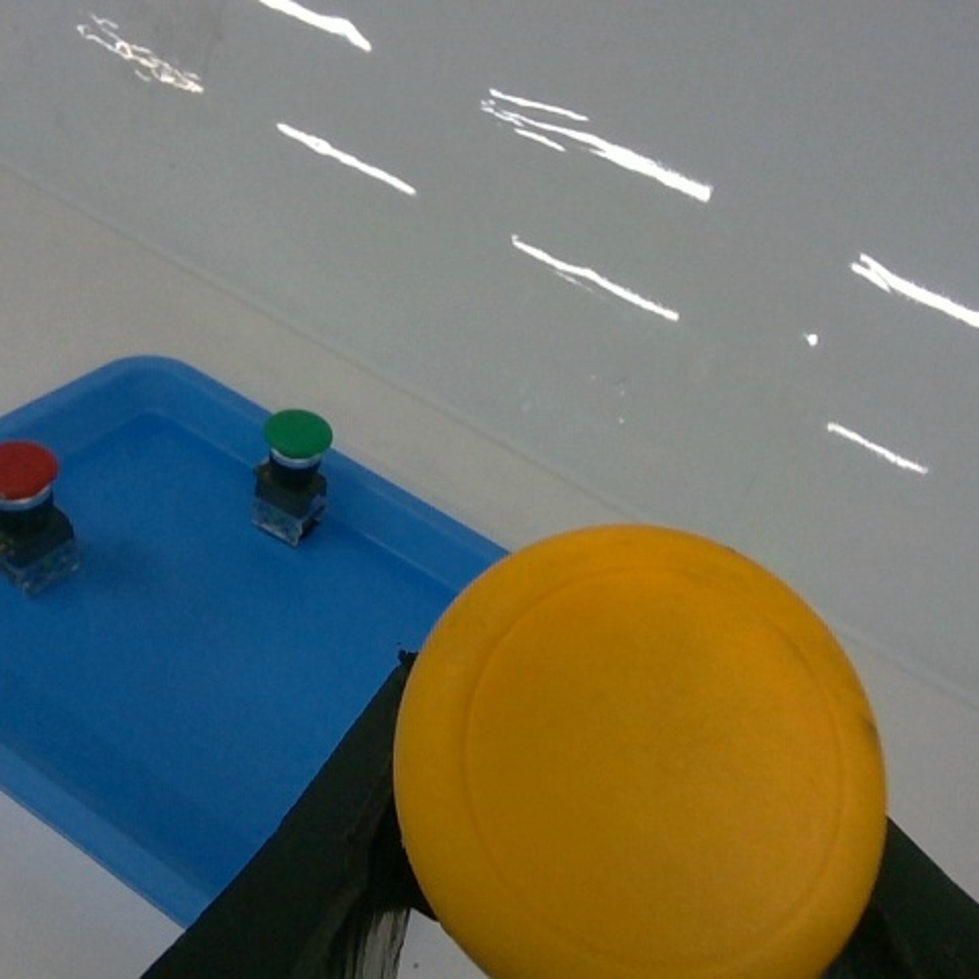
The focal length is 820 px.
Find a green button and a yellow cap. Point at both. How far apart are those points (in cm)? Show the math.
Green button: at (298, 433), depth ≈ 44.4 cm
Yellow cap: at (643, 780), depth ≈ 6.4 cm
Gap across the image ≈ 13.0 cm
Depth gap = 44.4 − 6.4 = 38.0 cm
Straight-line distance = √(gap across the image² + depth gap²) = √(13.0² + 38.0²) = 40.2 cm
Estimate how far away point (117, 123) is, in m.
0.687
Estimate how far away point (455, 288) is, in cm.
61.8
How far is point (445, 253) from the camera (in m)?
0.615
